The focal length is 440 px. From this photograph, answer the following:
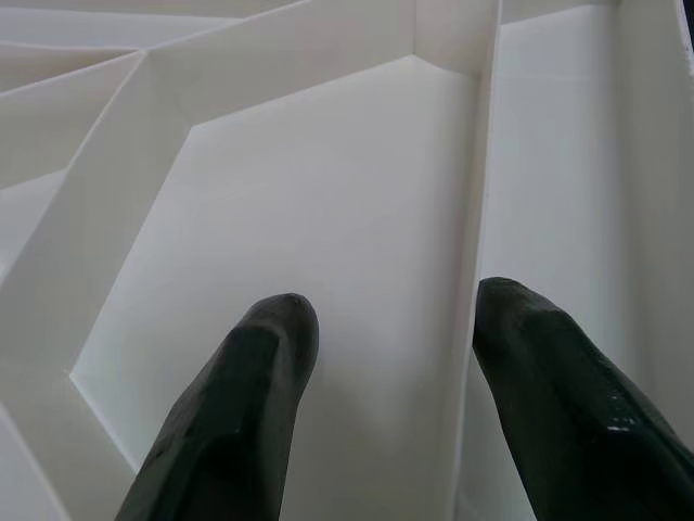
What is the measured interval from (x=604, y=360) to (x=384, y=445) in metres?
0.054

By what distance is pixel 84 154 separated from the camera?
0.146 meters

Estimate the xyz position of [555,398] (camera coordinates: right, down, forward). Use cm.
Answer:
(3.0, 2.0, 6.4)

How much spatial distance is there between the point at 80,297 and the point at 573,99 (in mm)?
178

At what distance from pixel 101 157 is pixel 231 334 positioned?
11.1cm

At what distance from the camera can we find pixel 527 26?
7.05 inches

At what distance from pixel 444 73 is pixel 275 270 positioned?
0.343 feet

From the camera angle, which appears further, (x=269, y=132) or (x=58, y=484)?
(x=269, y=132)

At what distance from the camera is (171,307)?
0.460ft

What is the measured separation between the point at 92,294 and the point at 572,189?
154 mm

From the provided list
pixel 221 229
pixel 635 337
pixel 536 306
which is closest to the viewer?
pixel 536 306

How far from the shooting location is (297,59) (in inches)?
6.98

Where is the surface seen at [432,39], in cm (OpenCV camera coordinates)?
(3.1, -8.5, 16.9)

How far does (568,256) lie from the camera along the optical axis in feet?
0.400

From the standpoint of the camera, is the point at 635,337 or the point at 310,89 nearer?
the point at 635,337

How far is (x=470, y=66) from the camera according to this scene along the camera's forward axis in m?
0.168

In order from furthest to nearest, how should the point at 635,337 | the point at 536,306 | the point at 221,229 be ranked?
the point at 221,229, the point at 635,337, the point at 536,306

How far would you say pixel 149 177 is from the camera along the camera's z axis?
0.169 metres

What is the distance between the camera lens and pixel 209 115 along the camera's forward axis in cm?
18.8

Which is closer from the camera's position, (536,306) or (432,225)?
(536,306)

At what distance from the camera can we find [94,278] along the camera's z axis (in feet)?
0.470

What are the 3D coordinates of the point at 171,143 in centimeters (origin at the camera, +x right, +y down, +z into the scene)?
(-7.4, -4.8, 18.0)

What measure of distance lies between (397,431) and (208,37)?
15.7 centimetres
